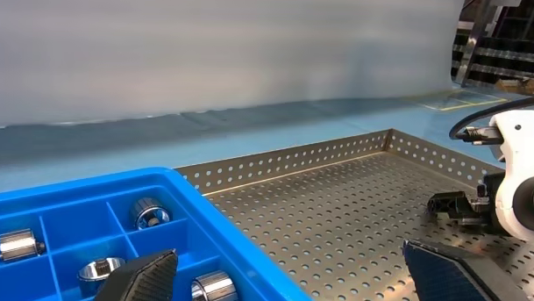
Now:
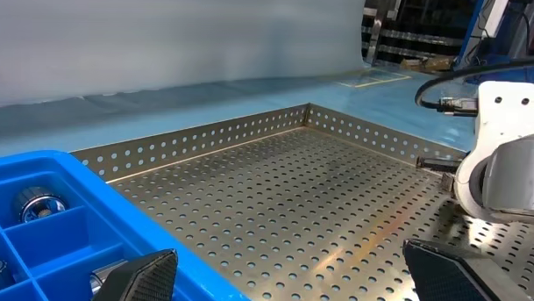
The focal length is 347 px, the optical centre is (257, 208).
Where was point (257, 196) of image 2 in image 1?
[335, 220]
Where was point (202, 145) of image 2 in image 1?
[285, 166]
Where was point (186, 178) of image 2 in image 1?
[269, 197]
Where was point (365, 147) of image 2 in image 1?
[448, 177]
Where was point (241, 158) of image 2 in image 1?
[321, 180]
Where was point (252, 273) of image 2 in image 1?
[329, 294]
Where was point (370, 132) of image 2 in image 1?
[455, 161]
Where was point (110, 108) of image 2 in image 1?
[203, 125]
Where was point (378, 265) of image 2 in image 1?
out of view
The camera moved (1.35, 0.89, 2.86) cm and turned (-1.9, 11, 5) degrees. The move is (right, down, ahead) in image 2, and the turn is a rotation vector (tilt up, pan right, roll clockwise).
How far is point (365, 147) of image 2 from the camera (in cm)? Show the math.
Match in image 1: (448, 177)
Lens distortion: small
With the camera's turn undone = (448, 177) rotated by (1.9, -11, -5) degrees = (366, 156)
Parallax in y = 156 − 147 = 9 px, too small to triangulate
Depth by eye ≈ 55.6 cm
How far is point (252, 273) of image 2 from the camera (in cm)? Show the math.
Match in image 1: (329, 294)
Lens distortion: small
With the camera's turn undone = (329, 294) rotated by (1.9, -11, -5) degrees = (268, 277)
Parallax in x = 268 − 252 = 16 px
Pixels from centre = 268 − 257 = 11 px
Depth = (focal length × move right − pixels from centre × move ahead) ÷ parallax = (347 × 1.35 − 11 × 2.86) ÷ 16 = (468.45 − 31.46) ÷ 16 = 436.99 ÷ 16 = 27.3 cm
